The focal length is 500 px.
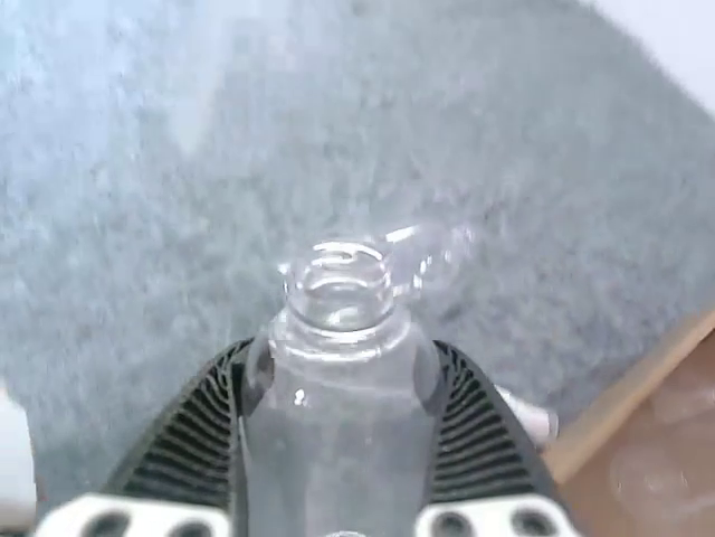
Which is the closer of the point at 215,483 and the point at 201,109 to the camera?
the point at 215,483

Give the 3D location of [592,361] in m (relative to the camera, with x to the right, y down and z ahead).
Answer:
(0.121, 0.049, 0.271)

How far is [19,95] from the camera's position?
11.50 inches

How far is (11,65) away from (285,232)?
7.86 inches

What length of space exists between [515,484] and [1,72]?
359 mm

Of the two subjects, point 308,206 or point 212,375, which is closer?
point 212,375

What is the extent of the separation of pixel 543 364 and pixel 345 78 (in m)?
0.218

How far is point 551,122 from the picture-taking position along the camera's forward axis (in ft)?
1.138

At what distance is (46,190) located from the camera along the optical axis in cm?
26.6

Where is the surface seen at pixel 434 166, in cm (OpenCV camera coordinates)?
(4.1, -6.4, 31.0)

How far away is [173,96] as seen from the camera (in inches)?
12.08

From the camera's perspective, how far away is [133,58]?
1.038ft

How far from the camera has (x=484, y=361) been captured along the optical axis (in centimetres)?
25.9

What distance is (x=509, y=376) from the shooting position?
0.259 m

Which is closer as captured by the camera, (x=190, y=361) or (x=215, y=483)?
(x=215, y=483)

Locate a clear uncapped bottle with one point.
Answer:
[336,337]

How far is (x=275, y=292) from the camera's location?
0.259m

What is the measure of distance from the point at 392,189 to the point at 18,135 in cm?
21.1
